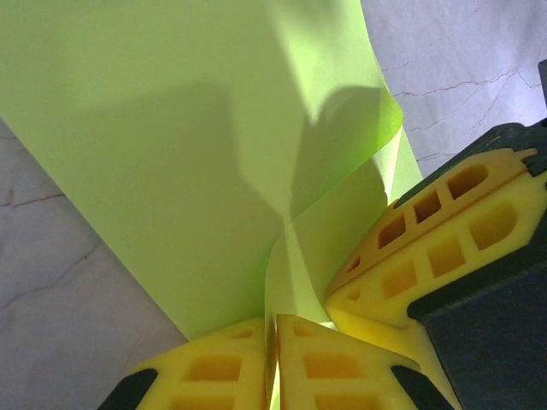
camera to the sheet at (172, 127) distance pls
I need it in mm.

Approximately 77 mm.

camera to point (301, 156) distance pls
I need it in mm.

Approximately 94 mm.

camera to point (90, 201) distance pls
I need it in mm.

Approximately 70 mm.

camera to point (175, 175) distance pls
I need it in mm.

Approximately 78 mm.

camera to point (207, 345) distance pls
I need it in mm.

Approximately 73 mm.

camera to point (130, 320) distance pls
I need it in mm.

Approximately 75 mm.

